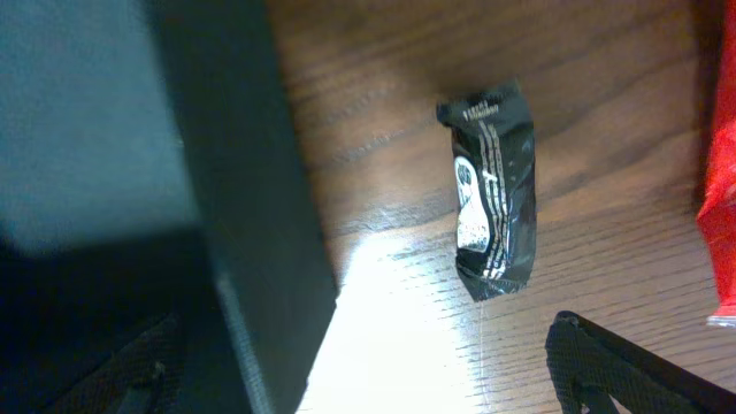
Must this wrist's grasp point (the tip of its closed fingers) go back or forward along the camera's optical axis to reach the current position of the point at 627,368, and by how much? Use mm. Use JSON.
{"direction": "back", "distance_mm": 26}

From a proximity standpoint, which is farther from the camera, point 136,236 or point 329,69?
point 136,236

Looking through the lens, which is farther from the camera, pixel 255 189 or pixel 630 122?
pixel 630 122

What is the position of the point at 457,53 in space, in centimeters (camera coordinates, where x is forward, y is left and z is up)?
(14.3, -3.6, 5.9)

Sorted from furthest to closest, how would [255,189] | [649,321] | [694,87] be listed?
[649,321]
[694,87]
[255,189]

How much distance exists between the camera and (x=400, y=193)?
6.28 inches

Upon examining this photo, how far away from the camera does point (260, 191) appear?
0.376 feet

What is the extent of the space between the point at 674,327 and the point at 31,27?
12.08 inches

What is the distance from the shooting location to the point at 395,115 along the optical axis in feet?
0.499

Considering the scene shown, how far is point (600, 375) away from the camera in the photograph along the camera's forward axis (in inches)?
2.99

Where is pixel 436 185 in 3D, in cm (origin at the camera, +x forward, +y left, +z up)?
(15.7, -3.0, 0.8)

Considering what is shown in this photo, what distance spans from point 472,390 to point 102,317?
7.47 inches

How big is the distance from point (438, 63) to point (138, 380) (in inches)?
5.40

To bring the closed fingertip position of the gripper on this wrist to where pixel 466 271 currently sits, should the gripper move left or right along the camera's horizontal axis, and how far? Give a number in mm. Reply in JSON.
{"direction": "right", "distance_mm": 41}

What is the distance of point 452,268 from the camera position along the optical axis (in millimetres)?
164

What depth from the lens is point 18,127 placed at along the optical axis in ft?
0.573

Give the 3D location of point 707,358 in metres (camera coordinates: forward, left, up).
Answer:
(0.159, -0.147, -0.065)

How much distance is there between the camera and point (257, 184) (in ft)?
0.369

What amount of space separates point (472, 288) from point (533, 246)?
0.028 metres

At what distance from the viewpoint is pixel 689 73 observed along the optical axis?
0.135 meters

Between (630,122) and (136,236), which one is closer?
(630,122)

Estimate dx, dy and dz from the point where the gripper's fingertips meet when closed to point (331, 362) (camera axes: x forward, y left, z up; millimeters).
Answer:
(89, 16, -43)

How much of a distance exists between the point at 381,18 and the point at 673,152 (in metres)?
0.123

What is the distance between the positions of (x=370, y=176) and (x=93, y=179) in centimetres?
13.2

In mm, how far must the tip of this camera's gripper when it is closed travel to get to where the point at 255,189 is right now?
54

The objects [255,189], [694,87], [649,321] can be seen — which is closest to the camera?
[255,189]

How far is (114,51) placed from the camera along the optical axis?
16.0cm
